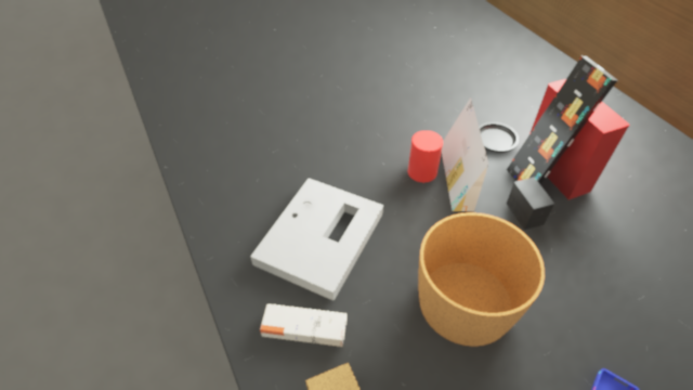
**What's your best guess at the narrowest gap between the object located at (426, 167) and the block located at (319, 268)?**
9 cm

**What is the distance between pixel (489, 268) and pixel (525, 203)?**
11 cm

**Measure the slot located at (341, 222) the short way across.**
3 cm

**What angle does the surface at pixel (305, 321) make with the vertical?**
90°

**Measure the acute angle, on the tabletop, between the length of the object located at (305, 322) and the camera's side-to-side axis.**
8°

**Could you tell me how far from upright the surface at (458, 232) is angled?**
4°

